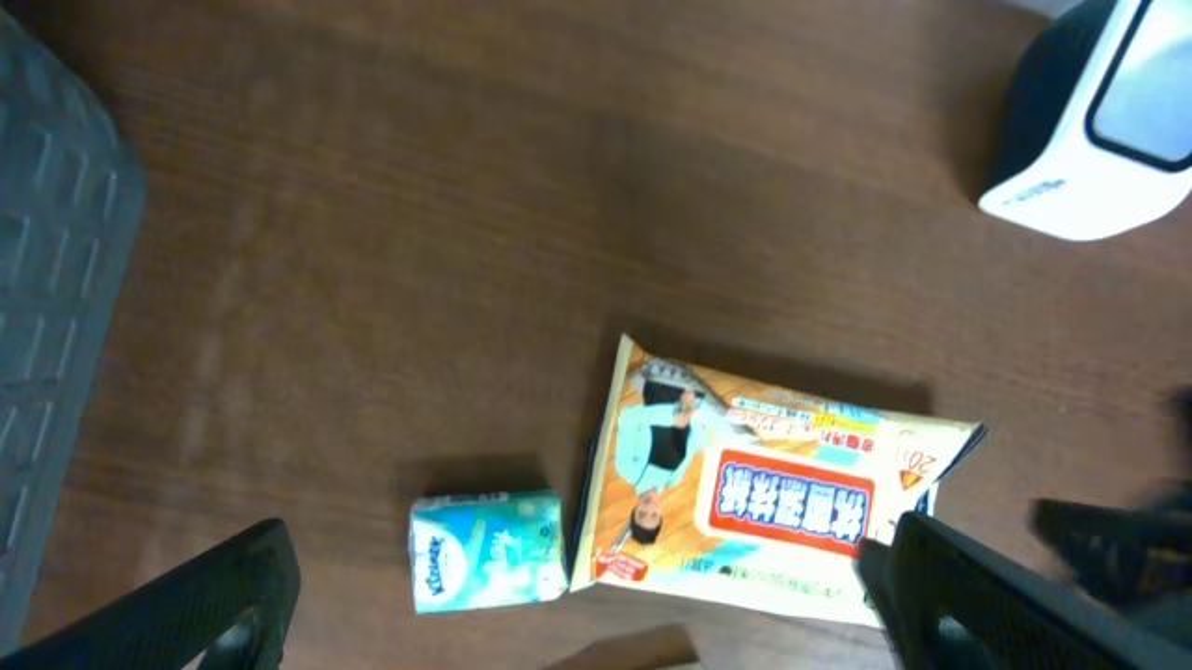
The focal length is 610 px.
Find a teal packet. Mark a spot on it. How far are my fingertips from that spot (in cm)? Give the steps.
Where the fingertips would meet: at (592, 549), depth ≈ 9.5 cm
Teal packet: at (487, 538), depth ≈ 29.6 cm
Ahead = object depth − fingertip depth = 29.6 − 9.5 = 20.1 cm
Right of the fingertips ≈ -5.4 cm
Down from the fingertips ≈ 6.6 cm
Distance = √(ahead² + right² + down²) = √(20.1² + (-5.4)² + 6.6²) = 21.8 cm
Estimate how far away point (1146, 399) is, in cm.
39.0
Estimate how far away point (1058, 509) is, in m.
0.245
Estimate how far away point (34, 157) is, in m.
0.216
